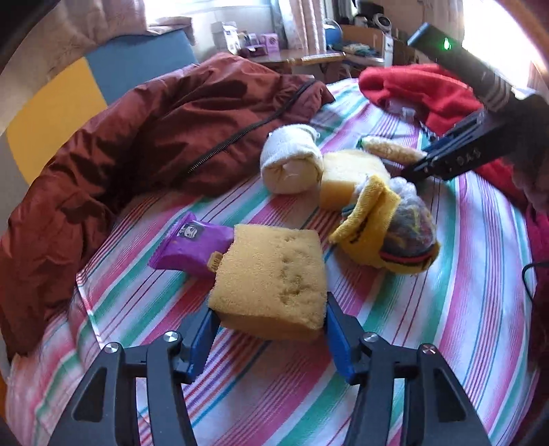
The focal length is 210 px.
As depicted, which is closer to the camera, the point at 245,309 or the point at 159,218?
the point at 245,309

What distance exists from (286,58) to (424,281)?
0.911m

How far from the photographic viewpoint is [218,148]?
197 millimetres

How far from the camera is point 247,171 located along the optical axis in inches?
8.29

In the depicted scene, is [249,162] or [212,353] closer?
[212,353]

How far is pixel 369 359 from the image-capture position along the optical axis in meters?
0.063

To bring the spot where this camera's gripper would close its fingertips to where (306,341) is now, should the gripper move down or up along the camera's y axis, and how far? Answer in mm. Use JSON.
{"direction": "down", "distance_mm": 21}

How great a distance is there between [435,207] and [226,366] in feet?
0.746

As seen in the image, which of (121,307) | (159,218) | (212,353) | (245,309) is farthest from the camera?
(159,218)

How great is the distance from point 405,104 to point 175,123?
1.174 ft

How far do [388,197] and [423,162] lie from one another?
0.377ft

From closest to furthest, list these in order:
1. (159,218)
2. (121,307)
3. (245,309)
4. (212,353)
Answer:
(245,309) < (212,353) < (121,307) < (159,218)

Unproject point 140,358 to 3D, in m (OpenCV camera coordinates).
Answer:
(-0.052, 0.048, 0.061)

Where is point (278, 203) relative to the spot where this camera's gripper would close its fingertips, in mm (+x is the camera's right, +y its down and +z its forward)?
(8, -64, 53)

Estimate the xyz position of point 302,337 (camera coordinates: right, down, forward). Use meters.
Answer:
(0.017, 0.053, 0.102)

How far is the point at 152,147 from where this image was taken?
189 mm

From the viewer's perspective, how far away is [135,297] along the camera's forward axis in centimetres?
14.4

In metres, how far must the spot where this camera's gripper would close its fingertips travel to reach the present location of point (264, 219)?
0.068

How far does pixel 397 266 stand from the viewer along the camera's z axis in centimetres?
10.6

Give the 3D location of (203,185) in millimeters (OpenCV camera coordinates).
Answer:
(-66, -52, 198)

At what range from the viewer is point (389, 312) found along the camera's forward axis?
119mm

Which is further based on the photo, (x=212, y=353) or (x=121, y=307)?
(x=121, y=307)

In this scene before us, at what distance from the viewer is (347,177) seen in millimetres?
144

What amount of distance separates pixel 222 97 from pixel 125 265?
0.692ft

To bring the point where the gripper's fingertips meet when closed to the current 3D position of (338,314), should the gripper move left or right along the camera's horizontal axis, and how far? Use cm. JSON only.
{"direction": "right", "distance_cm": 3.2}

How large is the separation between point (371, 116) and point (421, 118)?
95 millimetres

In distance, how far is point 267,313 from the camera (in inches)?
3.71
